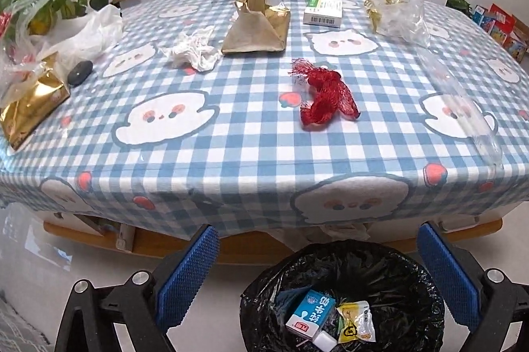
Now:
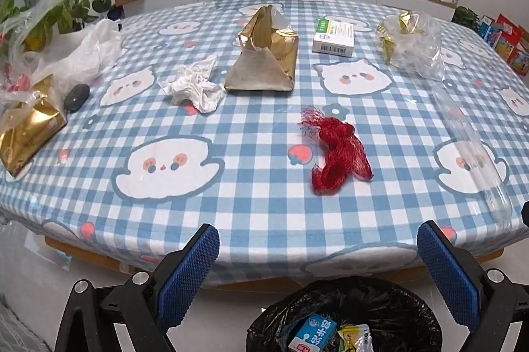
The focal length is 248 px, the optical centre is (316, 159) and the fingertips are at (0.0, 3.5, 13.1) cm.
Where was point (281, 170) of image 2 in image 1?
[272, 112]
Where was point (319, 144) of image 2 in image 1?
[308, 91]
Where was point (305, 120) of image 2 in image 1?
[294, 69]
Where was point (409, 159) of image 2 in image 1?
[395, 105]
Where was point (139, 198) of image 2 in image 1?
[137, 143]
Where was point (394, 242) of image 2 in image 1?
[383, 172]
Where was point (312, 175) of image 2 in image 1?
[301, 113]
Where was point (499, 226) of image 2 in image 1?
[491, 169]
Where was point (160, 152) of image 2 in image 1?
[159, 105]
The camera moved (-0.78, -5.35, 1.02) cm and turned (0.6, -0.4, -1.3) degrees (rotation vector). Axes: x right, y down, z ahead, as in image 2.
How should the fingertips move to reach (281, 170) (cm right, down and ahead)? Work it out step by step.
In image 1: (272, 112)
Lens distortion: small
Corrected for the turn = (272, 112) rotated by (-0.6, 0.4, 1.3) degrees = (275, 114)
Shift in y = 114 − 170 = -56 px
Pixels from centre = 114 − 159 = -45 px
Depth = (focal length × move down − pixels from centre × move ahead) ÷ shift = (248 × (-5.35) − (-45) × 1.02) ÷ (-56) = (-1326.8 − (-45.9)) ÷ (-56) = -1280.9 ÷ (-56) = 22.9 cm
Right of the camera = (x − centre x) × depth ÷ focal length = (281 − 316) × 22.9 ÷ 248 = -3.2 cm
Down from the camera = (y − centre y) × depth ÷ focal length = (170 − 159) × 22.9 ÷ 248 = 1.0 cm
From the fingertips = (right, down, depth) − fingertips = (-3.2, 1.0, 22.9) − (0.0, 3.5, 13.1) = (-3.2, -2.5, 9.8) cm
Would the fingertips close on that exact spot? no
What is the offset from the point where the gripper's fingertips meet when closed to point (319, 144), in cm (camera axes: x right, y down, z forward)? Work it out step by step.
In image 1: (308, 91)
Lens distortion: small
Corrected for the turn = (308, 91) rotated by (-0.6, 0.4, 1.3) degrees = (311, 94)
Shift in y = 94 − 144 = -50 px
Pixels from centre = 94 − 159 = -65 px
Depth = (focal length × move down − pixels from centre × move ahead) ÷ shift = (248 × (-5.35) − (-65) × 1.02) ÷ (-50) = (-1326.8 − (-66.3)) ÷ (-50) = -1260.5 ÷ (-50) = 25.2 cm
Right of the camera = (x − centre x) × depth ÷ focal length = (319 − 316) × 25.2 ÷ 248 = 0.3 cm
Down from the camera = (y − centre y) × depth ÷ focal length = (144 − 159) × 25.2 ÷ 248 = -1.5 cm
From the fingertips = (right, down, depth) − fingertips = (0.3, -1.5, 25.2) − (0.0, 3.5, 13.1) = (0.3, -5.0, 12.1) cm
Would the fingertips close on that exact spot? no
